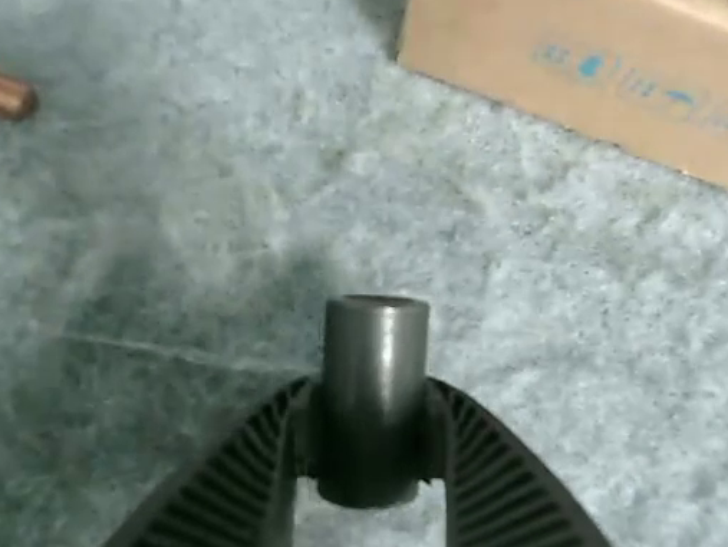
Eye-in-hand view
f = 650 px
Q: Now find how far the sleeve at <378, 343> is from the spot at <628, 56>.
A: Roughly 89 mm
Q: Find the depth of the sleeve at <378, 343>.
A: Roughly 114 mm
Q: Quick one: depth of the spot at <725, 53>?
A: Roughly 133 mm
